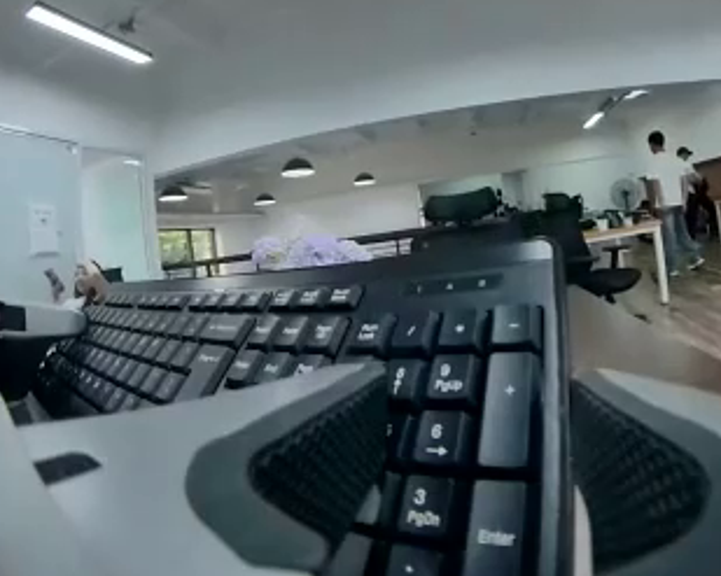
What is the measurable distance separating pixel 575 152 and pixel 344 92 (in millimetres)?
3133

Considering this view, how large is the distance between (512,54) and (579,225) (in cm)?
169.3

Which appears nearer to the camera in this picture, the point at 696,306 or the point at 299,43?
the point at 696,306

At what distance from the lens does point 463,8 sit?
2512mm

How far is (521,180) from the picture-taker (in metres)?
4.158

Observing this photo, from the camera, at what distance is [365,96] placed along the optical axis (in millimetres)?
3015

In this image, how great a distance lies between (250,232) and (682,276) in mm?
5741

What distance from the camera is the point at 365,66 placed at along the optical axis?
2957 mm

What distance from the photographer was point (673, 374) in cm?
40.2

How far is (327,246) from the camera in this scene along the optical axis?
1.234ft

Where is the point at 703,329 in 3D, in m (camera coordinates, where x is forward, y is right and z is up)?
(1.650, 2.167, -0.433)

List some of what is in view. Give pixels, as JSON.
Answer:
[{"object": "keyboard", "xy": [283, 325]}]

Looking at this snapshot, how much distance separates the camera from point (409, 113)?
2904 millimetres

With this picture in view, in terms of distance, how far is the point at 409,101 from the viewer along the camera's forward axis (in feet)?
9.456

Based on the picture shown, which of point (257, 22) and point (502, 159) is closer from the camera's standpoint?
point (257, 22)

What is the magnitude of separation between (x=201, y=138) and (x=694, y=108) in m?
6.496

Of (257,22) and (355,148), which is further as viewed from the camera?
(355,148)

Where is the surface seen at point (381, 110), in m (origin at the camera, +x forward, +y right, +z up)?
(2.989, 0.127, 1.606)
